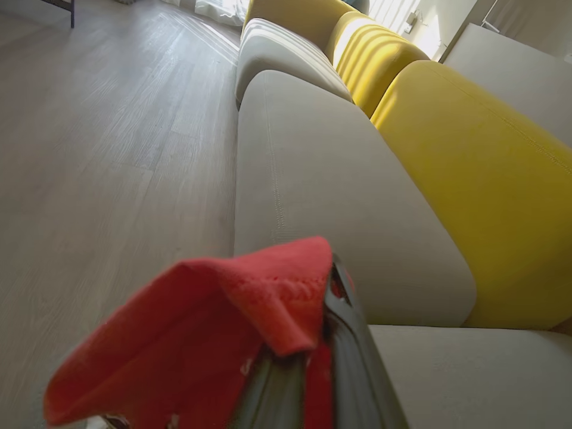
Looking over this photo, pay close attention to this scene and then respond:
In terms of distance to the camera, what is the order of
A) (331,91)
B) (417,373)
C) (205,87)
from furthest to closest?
(205,87) → (331,91) → (417,373)

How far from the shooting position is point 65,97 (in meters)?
1.213

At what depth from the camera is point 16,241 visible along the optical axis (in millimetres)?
739

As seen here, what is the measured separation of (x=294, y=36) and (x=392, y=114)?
113.4cm

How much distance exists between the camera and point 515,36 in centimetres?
128.3

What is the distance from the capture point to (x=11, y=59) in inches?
50.06

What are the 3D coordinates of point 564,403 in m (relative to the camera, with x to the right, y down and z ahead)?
(0.491, 0.335, 0.466)

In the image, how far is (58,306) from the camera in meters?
0.670

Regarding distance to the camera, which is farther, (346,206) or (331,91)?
(331,91)

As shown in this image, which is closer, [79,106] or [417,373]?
[417,373]

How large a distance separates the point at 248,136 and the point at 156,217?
388 millimetres

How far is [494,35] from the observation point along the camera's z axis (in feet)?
3.846

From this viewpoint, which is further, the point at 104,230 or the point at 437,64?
the point at 437,64

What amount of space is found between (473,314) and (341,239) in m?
0.421

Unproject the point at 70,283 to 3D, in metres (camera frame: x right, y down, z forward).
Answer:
(-0.483, 0.157, 0.713)

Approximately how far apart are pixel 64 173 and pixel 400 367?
1.028m

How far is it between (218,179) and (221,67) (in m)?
1.271

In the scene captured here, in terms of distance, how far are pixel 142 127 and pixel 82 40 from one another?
82.5 centimetres

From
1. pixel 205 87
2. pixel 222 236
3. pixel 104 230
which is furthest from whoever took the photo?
pixel 205 87

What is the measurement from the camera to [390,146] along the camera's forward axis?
3.845 feet

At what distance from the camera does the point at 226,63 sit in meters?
2.181

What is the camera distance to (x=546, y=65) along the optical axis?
0.932 m

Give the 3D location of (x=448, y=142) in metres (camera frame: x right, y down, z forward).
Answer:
(0.523, -0.233, 0.912)
